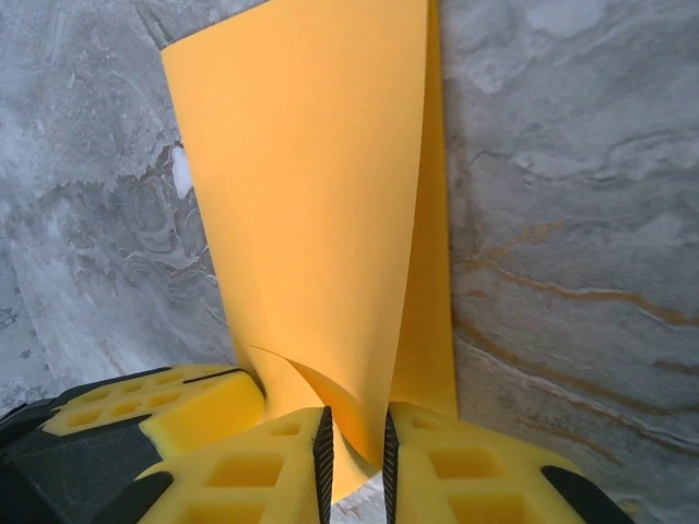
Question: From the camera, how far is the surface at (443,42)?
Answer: 7.4 centimetres

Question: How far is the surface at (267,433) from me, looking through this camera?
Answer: 7.6 centimetres

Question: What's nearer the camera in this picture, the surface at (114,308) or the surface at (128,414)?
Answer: The surface at (128,414)

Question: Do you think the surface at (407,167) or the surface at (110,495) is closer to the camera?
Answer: The surface at (407,167)

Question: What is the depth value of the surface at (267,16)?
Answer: 9.9 centimetres

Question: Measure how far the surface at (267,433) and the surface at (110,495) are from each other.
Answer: 7.8 centimetres

